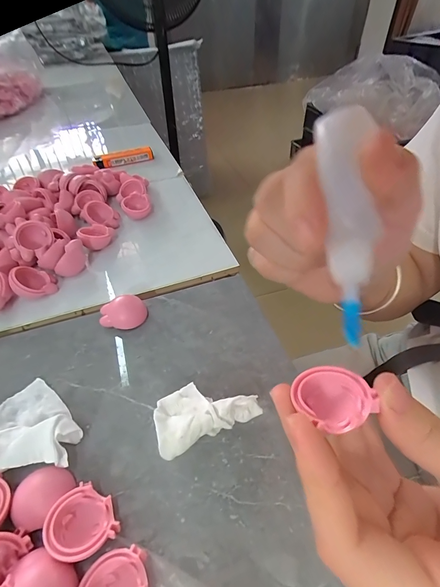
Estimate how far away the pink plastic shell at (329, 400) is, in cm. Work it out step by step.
Edge pixels: (290, 399), (378, 399)
Actual span ≈ 3.6 cm
Span in pixels = 378 - 290 = 88 px
Focal length ≈ 310 px
Depth = focal length · actual span / span in pixels = 310 · 3.6 / 88 = 12.7 cm
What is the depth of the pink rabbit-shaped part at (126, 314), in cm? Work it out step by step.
Edge pixels: (100, 312), (147, 312)
Actual span ≈ 3.6 cm
Span in pixels = 147 - 100 = 47 px
Depth = focal length · actual span / span in pixels = 310 · 3.6 / 47 = 23.7 cm
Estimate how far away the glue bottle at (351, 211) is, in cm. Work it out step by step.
Edge pixels: (347, 105), (351, 347)
Actual span ≈ 9.4 cm
Span in pixels = √((351 - 347)² + (347 - 105)²) = 242 px
Depth = focal length · actual span / span in pixels = 310 · 9.4 / 242 = 12.0 cm
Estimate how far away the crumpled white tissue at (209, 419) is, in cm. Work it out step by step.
Edge pixels: (157, 445), (257, 395)
Actual span ≈ 6.6 cm
Span in pixels = √((257 - 157)² + (445 - 395)²) = 112 px
Depth = focal length · actual span / span in pixels = 310 · 6.6 / 112 = 18.3 cm
